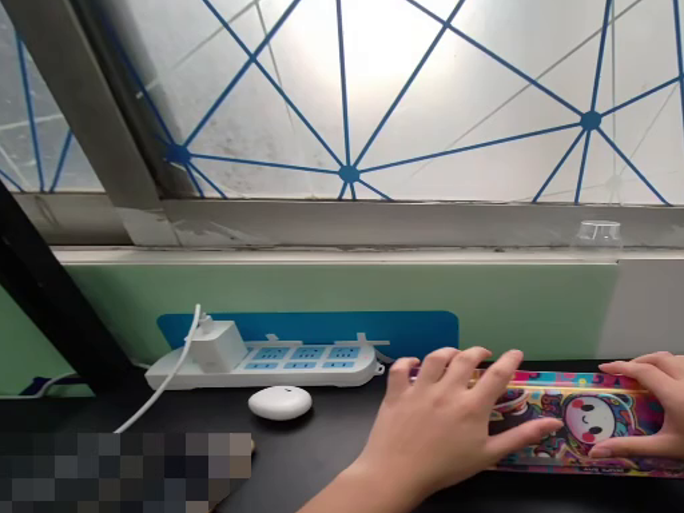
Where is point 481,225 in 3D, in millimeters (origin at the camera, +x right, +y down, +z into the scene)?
(165, -53, 510)

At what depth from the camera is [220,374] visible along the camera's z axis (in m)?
0.49

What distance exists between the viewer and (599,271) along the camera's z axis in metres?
0.43

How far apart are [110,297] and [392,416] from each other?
1.309 feet

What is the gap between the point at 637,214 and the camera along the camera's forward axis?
1.534 ft

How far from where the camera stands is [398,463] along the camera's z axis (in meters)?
0.24

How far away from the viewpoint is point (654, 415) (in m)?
0.25

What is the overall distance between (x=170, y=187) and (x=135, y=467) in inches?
15.52

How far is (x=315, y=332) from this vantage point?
0.54 m

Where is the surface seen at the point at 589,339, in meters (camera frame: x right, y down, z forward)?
(0.311, 0.132, 0.470)

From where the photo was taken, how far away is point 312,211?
1.824 feet

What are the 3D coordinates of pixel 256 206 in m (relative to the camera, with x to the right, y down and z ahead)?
(-0.086, -0.067, 0.568)

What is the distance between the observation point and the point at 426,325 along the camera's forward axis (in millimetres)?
508

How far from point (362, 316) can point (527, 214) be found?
0.26 meters

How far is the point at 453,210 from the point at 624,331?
0.975ft

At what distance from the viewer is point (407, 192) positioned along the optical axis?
0.52 metres
